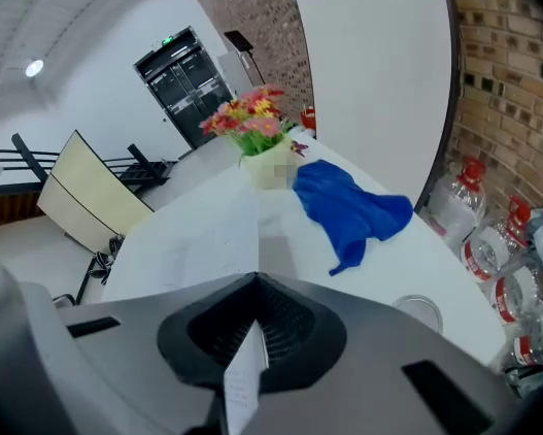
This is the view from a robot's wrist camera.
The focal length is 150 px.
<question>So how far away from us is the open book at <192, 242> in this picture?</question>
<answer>~31.0 centimeters.</answer>
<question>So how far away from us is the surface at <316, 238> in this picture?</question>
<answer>~21.5 centimeters.</answer>
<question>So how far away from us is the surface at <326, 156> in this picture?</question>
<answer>~31.5 centimeters.</answer>
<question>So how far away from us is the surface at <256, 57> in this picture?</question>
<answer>~179.6 centimeters.</answer>
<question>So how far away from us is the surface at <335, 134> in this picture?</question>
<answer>~93.2 centimeters.</answer>
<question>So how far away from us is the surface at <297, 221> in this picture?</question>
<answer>~24.6 centimeters.</answer>
